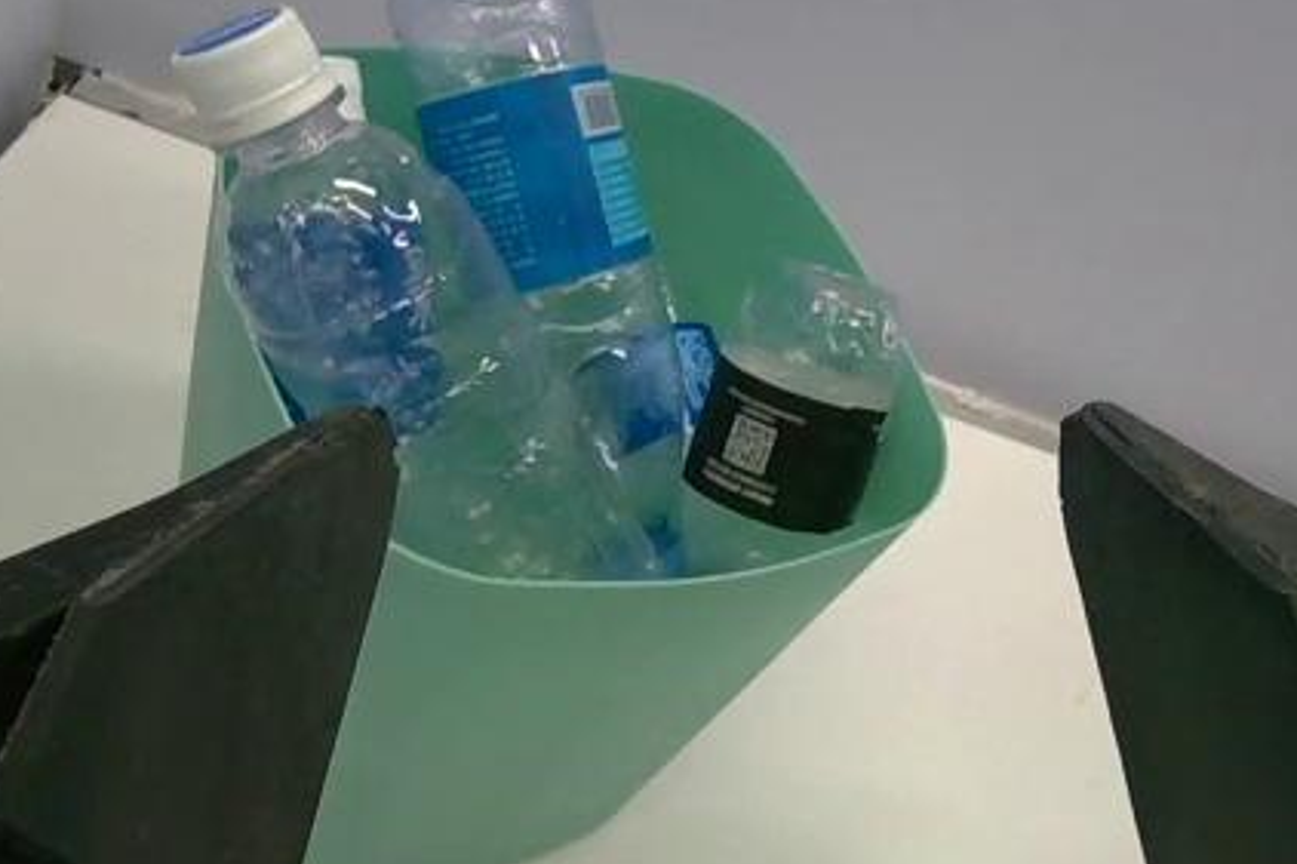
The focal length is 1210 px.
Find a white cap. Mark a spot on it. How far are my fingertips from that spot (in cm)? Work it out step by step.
Where the fingertips would meet: at (726, 422), depth ≈ 14.9 cm
White cap: at (256, 75), depth ≈ 26.0 cm
Ahead = object depth − fingertip depth = 26.0 − 14.9 = 11.1 cm
Right of the fingertips ≈ -10.7 cm
Down from the fingertips ≈ -6.3 cm
Straight-line distance = √(ahead² + right² + down²) = √(11.1² + (-10.7)² + (-6.3)²) = 16.7 cm
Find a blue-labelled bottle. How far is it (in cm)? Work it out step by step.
Location: (367, 275)
Edges: (280, 386), (498, 265)
Size in pixels = √((498 − 280)² + (386 − 265)²) = 249 px
Physical size ≈ 6.0 cm
Depth = focal length × physical size ÷ size in pixels = 1210 × 6.0 ÷ 249 = 29.2 cm
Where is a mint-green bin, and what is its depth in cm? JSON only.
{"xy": [514, 705], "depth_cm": 32.7}
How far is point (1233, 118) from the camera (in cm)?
69.0
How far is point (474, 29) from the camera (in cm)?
36.5
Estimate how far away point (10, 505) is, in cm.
49.9
